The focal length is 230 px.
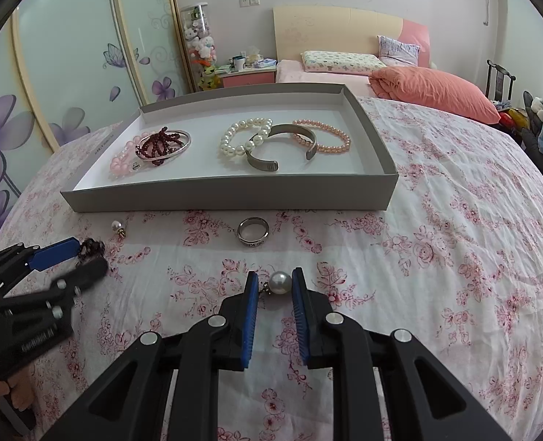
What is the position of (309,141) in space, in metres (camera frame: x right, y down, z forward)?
(0.038, -0.079, 0.214)

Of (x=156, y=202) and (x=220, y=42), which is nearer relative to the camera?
(x=156, y=202)

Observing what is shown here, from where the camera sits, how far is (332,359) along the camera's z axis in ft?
0.211

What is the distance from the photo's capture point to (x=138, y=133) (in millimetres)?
292

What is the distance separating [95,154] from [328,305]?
31.2cm

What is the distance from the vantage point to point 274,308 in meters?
0.118

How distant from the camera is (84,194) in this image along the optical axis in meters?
0.162

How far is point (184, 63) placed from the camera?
165.1 cm

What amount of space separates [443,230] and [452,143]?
175mm

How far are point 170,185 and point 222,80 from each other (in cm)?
190.2

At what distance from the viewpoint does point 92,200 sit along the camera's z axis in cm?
16.8

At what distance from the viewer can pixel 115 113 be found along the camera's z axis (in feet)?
3.281

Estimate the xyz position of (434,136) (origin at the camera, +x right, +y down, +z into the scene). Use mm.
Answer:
(215, -112, 226)

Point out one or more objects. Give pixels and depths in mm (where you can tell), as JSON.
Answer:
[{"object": "peach pearl bracelet", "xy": [326, 137]}, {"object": "white pearl bracelet", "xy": [245, 139]}, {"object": "metal cuff", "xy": [286, 148], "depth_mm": 213}, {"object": "grey tray", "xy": [232, 198], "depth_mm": 154}, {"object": "pearl earring", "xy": [279, 283], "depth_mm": 118}, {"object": "silver ring", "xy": [252, 232]}]

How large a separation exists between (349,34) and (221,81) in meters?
1.221

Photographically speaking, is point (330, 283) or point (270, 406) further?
point (330, 283)

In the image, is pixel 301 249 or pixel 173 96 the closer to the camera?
pixel 301 249

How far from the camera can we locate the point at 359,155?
0.197 m
